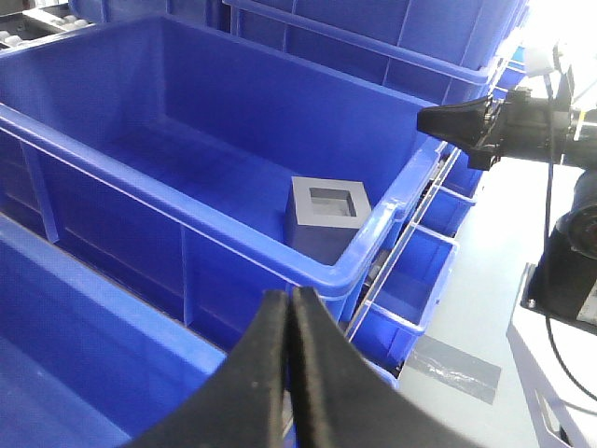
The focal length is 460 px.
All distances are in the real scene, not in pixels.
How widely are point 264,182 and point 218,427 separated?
22.47 inches

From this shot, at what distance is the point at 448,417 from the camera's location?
115.5cm

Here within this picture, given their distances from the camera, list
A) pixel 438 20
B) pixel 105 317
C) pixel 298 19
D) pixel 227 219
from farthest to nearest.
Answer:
pixel 298 19 → pixel 438 20 → pixel 227 219 → pixel 105 317

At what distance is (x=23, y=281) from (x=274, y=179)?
0.357 metres

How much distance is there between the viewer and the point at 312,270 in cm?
31.5

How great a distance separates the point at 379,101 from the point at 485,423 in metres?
0.939

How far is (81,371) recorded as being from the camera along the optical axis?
1.255 ft

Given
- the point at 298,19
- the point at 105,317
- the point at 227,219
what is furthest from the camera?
the point at 298,19

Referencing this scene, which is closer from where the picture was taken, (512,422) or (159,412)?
(159,412)

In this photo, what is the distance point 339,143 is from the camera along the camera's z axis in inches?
25.02

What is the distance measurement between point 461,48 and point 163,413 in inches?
21.71

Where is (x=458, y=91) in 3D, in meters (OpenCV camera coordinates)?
(0.235, -0.153, 0.626)

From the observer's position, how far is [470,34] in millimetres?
585

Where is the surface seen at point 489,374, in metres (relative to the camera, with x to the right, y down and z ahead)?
(0.545, 0.451, 1.239)

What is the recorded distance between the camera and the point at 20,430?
0.374m

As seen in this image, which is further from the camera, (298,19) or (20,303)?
(298,19)

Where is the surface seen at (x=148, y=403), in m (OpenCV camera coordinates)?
(-0.098, 0.143, 0.336)

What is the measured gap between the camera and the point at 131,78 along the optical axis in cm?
65.4

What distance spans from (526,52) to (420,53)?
1.006ft

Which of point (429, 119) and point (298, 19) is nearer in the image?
point (429, 119)

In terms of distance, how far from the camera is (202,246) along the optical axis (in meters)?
0.363

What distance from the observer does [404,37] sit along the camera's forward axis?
652 millimetres

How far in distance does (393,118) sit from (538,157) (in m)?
0.198
